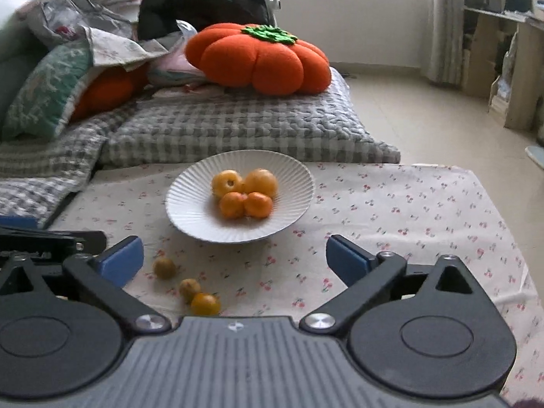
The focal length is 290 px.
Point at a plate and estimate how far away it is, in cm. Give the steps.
Pixel: (193, 211)
Edges: (166, 211), (313, 181)
Apparent size = sqrt((313 - 166)**2 + (211 - 181)**2) = 150 px
Real size ~ 21.3 cm
Depth = focal length * real size / apparent size = 290 * 21.3 / 150 = 41.2 cm
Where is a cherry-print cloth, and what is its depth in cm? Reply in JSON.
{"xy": [422, 212], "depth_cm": 37.4}
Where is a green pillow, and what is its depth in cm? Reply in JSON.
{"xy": [47, 99], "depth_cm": 57.8}
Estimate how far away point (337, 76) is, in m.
0.860
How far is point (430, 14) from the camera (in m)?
1.628
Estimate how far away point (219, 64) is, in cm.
59.3
